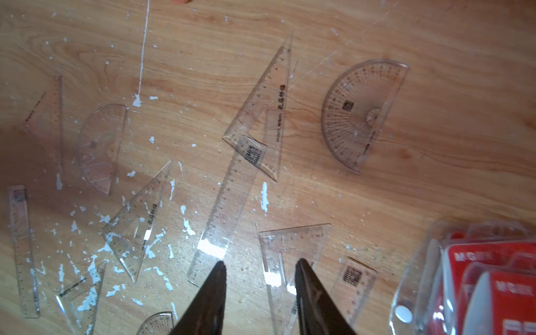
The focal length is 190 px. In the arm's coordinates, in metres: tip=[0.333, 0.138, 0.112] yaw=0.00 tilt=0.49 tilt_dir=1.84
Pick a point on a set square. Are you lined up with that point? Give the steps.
Set square: at (279, 98)
Going straight down, the gripper lands at: (276, 217)
Gap right in the image ≈ 0.003 m
Gap up in the image ≈ 0.112 m
Image right, in the arm's axes = (cos(yaw), sin(yaw)) = (cos(0.00), sin(0.00)) = (1.000, 0.000)
Image up, in the arm's axes = (-sin(yaw), cos(yaw)) = (0.000, 1.000)
Move = gap right · image right + gap up · image up = 0.003 · (1.000, 0.000) + 0.112 · (0.000, 1.000) = (0.003, 0.112) m
New position = tip + move = (0.333, 0.138) + (0.003, 0.112) = (0.336, 0.250) m
Length of the move = √(0.003² + 0.112²) = 0.112 m
Lined up (within 0.02 m)? 0.112 ≥ 0.02, so no
